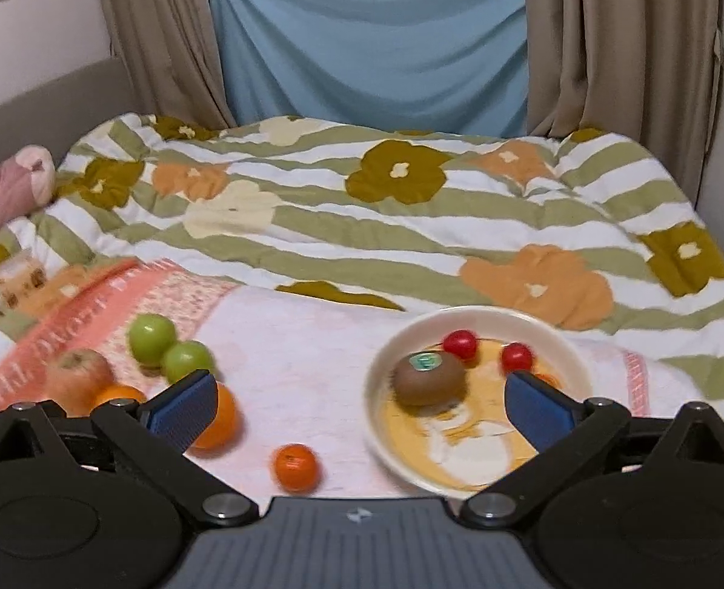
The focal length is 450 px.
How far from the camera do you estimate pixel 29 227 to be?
91.8cm

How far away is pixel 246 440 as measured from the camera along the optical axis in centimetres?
36.3

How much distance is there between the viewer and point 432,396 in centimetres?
35.4

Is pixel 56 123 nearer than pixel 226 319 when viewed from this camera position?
No

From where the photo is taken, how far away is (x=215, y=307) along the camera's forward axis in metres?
0.51

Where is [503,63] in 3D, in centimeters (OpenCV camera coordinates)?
(47.9, -76.7, 132.1)

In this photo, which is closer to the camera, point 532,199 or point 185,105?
point 532,199

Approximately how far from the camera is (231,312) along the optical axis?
19.55 inches

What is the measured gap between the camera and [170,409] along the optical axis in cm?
9.7

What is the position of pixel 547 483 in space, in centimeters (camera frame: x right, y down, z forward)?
(3.0, 3.1, 6.4)

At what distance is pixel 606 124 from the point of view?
108.9 centimetres

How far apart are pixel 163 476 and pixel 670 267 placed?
0.95 meters

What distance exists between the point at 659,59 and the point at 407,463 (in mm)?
1342

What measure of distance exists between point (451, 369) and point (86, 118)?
1.55m

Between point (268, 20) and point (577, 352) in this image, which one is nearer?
point (577, 352)

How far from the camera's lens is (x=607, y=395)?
0.36m

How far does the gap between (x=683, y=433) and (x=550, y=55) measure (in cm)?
131.0

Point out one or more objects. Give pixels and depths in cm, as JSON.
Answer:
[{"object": "red apple", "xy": [79, 380], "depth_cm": 34.8}, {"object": "small packet", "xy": [15, 276], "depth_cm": 78.0}, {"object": "plate", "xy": [581, 367], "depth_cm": 35.3}]
